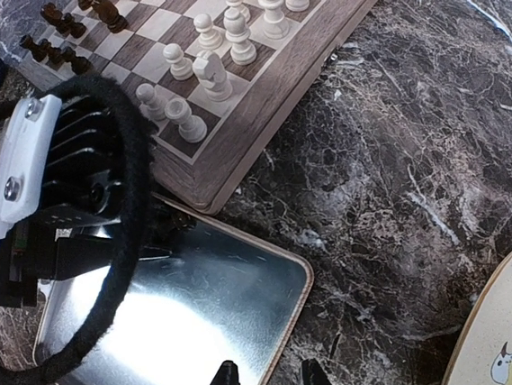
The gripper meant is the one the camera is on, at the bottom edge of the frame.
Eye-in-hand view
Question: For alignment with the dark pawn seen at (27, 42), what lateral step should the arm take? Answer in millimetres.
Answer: 227mm left

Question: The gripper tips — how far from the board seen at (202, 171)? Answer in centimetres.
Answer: 12.0cm

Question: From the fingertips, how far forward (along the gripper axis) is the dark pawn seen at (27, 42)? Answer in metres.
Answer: 0.185m

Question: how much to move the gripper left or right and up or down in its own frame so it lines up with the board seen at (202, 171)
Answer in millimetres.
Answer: 39mm left, 35mm up

